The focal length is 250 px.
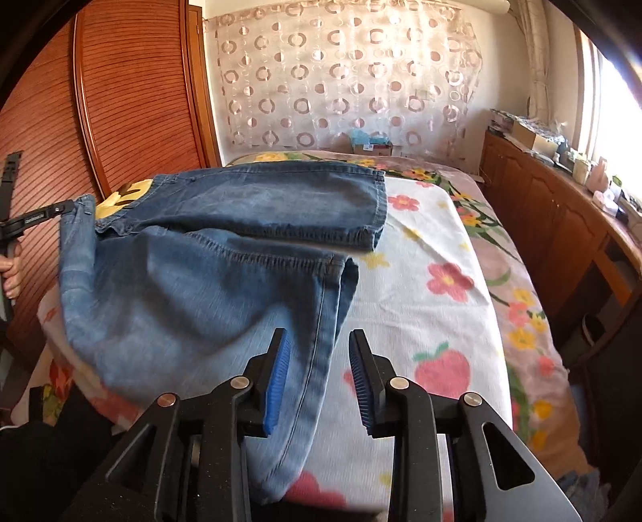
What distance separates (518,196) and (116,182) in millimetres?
2238

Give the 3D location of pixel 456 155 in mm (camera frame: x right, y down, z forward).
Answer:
(1148, -985, 1669)

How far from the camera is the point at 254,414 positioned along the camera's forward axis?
2.54 inches

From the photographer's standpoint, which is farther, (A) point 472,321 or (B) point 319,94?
(B) point 319,94

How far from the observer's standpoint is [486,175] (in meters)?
1.635

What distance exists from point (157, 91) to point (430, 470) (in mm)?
1437

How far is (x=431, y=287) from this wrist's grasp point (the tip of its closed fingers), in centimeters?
15.9

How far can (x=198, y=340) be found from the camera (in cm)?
16.8

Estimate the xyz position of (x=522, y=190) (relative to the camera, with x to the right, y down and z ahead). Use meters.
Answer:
(1.331, -0.549, 1.143)

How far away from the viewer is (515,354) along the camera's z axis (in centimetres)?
42.6

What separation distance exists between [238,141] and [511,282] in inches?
91.84

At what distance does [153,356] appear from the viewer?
154 millimetres

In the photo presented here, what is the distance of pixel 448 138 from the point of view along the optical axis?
5.234 ft

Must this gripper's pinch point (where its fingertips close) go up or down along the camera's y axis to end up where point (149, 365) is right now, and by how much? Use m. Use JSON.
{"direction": "down", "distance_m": 0.033}

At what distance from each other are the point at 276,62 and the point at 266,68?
0.326ft

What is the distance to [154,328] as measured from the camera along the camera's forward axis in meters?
0.173

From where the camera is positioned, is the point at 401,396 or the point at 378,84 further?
the point at 378,84

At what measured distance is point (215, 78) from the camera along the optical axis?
159.2 cm

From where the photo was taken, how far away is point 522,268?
0.643 m

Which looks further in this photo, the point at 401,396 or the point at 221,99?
the point at 221,99

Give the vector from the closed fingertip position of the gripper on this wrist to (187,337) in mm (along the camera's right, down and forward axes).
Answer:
(-102, 12, 40)

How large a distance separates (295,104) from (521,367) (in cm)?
218.0

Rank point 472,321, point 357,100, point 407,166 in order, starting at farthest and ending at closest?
1. point 357,100
2. point 407,166
3. point 472,321

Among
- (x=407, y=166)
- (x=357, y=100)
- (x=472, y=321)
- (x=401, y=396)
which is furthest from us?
(x=357, y=100)

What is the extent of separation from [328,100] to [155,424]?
2150mm

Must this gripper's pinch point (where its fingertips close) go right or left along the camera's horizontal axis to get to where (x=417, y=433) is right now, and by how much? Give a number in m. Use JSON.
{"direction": "right", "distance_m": 0.025}

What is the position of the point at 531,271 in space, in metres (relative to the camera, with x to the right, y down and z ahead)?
(1.260, -0.019, 1.066)
